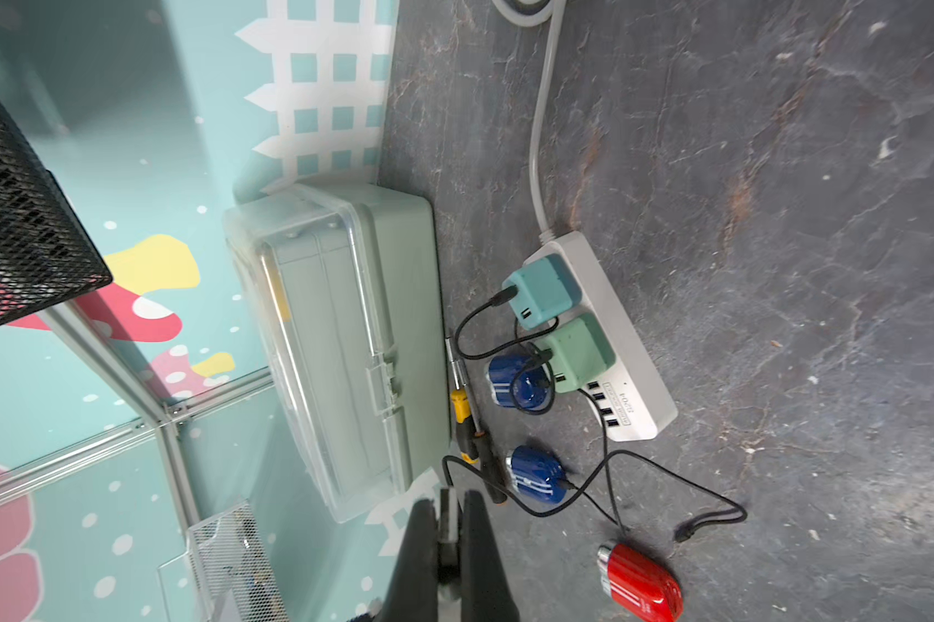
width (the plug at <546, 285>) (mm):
51
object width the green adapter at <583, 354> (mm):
48
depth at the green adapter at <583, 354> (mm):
263
